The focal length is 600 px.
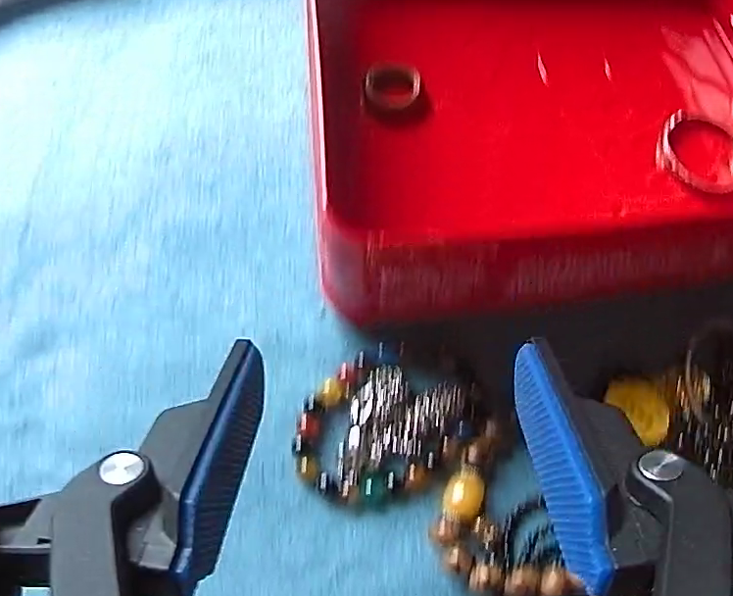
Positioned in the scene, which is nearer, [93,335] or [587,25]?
[93,335]

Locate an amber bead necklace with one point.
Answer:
(473,520)

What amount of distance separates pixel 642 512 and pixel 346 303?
145mm

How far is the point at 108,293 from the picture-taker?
0.752ft

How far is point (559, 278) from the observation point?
198mm

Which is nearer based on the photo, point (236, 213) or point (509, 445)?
point (509, 445)

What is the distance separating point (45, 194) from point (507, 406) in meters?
0.217

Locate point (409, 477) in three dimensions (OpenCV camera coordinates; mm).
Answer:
(14, 63, 203)

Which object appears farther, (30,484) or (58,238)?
(58,238)

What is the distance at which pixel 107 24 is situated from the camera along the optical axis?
286 mm

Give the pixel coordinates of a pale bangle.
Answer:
[702, 153]

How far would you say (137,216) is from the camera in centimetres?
24.2

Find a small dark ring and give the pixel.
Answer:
(391, 92)

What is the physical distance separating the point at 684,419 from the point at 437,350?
10.0 centimetres

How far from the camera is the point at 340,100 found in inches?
10.40

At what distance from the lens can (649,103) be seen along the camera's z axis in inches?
10.73

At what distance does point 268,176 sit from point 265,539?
147 millimetres

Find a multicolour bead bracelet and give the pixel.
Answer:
(378, 434)

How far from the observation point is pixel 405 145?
25.8 centimetres

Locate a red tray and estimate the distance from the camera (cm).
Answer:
(585, 273), 19.7 cm

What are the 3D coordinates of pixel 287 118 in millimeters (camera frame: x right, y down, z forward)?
(-36, -81, 262)

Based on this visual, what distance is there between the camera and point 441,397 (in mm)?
211
